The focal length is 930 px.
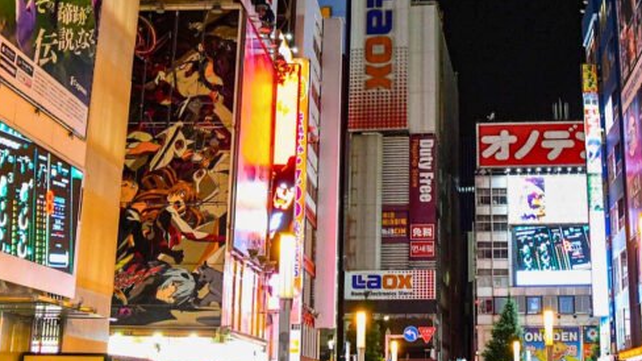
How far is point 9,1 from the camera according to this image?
20403mm

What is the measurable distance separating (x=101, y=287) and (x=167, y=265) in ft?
33.2

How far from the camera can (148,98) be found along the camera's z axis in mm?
38636

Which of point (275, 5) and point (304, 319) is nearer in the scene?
point (275, 5)

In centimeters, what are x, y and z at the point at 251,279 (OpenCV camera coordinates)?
(-294, 430, 4153)

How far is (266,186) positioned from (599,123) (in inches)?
1314

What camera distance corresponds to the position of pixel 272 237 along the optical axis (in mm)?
44464

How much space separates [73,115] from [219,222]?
1328 cm

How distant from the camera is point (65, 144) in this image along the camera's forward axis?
23.7 m

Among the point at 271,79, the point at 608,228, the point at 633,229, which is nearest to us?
the point at 271,79

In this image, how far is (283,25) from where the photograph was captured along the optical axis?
163 feet

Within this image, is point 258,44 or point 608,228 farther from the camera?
point 608,228

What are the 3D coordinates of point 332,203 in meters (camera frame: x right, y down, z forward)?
(0.79, 1.48, 61.41)

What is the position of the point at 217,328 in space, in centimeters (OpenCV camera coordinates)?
(-378, 550, 3587)

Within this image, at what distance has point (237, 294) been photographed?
1513 inches

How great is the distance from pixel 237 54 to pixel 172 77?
279 cm

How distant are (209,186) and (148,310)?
517cm

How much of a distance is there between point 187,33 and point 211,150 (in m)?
5.13

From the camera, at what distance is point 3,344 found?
954 inches

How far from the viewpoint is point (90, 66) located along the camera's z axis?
82.0 ft

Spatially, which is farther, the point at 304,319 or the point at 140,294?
the point at 304,319

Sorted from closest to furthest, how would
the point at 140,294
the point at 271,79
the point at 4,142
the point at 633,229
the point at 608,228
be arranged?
the point at 4,142
the point at 140,294
the point at 271,79
the point at 633,229
the point at 608,228

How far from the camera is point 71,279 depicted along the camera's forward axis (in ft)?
76.7
